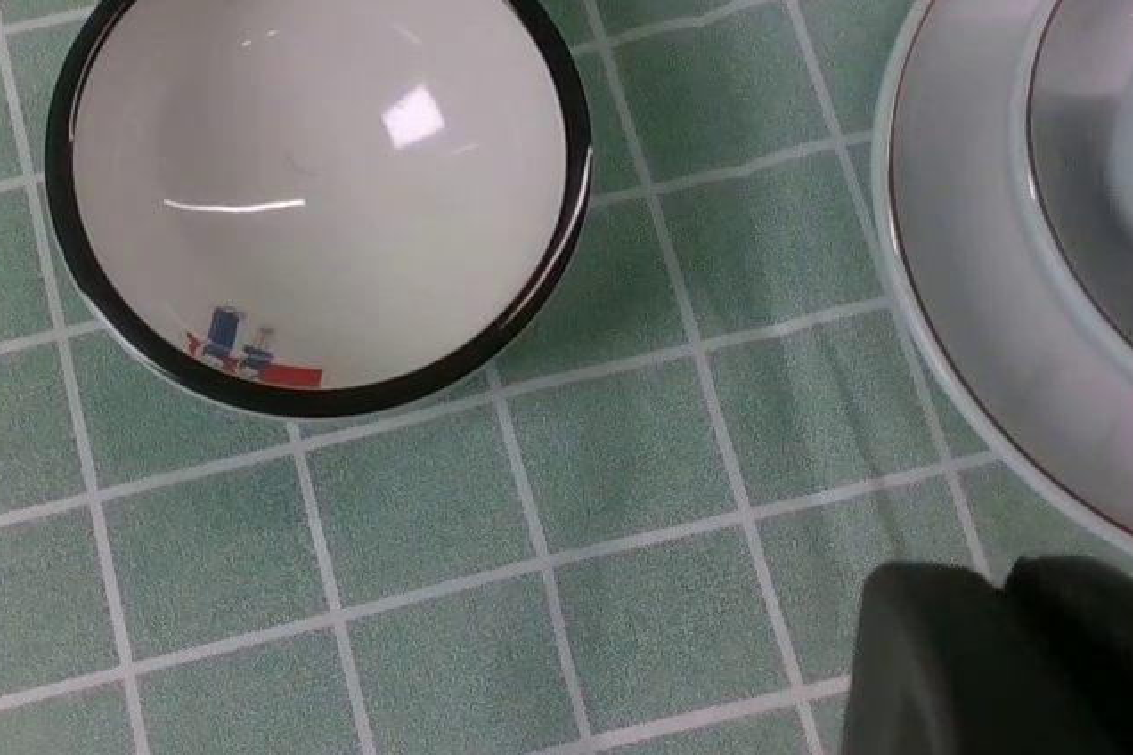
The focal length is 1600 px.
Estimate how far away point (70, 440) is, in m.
0.371
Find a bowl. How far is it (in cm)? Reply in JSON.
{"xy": [316, 146], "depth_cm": 36.1}
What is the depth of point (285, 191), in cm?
35.8
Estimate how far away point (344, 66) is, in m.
0.362
